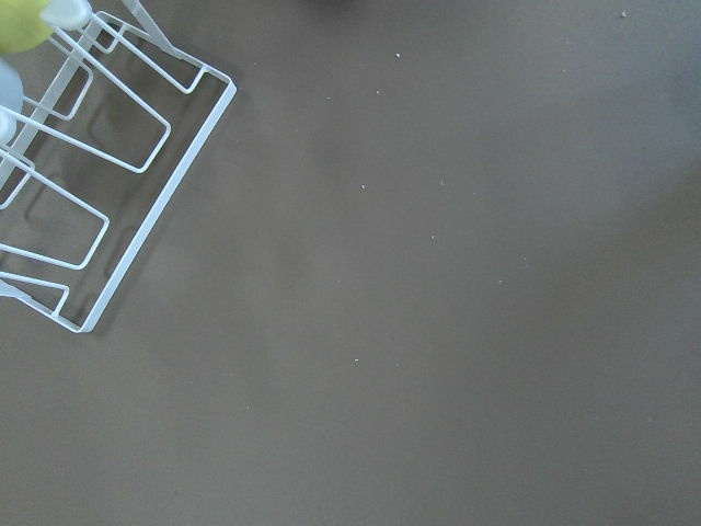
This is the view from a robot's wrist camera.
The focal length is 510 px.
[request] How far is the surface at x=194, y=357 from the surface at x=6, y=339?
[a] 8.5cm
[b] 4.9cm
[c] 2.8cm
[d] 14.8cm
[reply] d
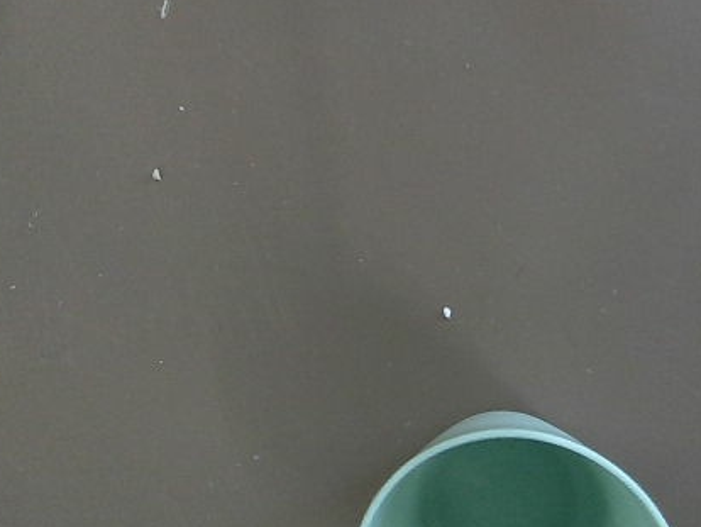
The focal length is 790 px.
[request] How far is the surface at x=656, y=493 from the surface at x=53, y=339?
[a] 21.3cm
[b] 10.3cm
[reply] a
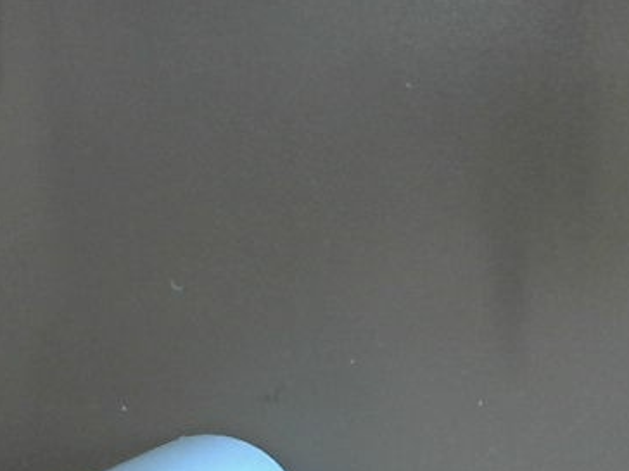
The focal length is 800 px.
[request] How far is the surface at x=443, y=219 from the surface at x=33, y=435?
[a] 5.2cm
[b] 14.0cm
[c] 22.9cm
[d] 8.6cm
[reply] b
